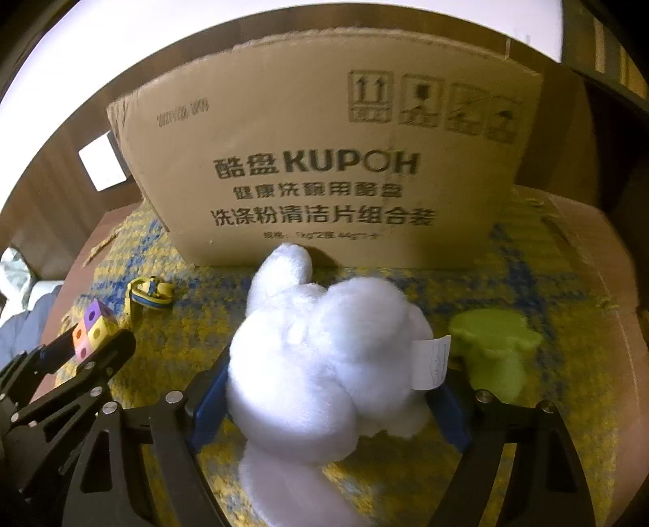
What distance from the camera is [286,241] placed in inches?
6.24

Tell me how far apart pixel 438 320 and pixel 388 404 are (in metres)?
0.09

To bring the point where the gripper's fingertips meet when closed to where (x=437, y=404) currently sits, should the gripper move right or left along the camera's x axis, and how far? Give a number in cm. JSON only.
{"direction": "right", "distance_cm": 4.0}

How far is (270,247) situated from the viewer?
0.538 ft

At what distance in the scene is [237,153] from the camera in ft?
0.35

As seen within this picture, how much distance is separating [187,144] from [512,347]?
196 mm

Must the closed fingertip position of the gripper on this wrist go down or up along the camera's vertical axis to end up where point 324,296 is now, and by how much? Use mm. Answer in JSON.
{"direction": "up", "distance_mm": 30}

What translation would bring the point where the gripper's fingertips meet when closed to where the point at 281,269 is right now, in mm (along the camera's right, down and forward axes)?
(-26, -41, 5)

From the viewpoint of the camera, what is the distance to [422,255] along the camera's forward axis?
160 mm

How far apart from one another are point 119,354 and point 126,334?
0.055 ft

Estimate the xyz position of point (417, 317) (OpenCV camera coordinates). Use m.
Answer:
(0.033, 0.014, 0.087)

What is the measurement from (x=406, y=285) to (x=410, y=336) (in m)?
0.09

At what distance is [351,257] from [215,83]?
13.2cm

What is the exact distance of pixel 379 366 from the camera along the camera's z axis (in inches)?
3.10

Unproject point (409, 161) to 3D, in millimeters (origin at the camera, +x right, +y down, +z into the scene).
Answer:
(39, -55, 105)

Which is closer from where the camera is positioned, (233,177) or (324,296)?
(324,296)

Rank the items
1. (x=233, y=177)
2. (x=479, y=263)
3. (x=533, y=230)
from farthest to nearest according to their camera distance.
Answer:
(x=533, y=230) > (x=479, y=263) > (x=233, y=177)

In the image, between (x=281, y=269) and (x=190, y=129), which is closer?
(x=190, y=129)

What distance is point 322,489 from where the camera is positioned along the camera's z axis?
0.212ft

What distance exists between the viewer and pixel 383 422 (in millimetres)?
83

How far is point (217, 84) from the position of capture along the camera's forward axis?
0.08m

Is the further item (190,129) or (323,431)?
(190,129)

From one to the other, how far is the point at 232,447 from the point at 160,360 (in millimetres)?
83

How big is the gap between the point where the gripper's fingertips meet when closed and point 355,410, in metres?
0.05

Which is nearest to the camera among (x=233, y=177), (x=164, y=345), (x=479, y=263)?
(x=233, y=177)

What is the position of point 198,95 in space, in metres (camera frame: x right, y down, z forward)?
(-0.059, -0.083, 0.079)

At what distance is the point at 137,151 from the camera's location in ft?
0.32
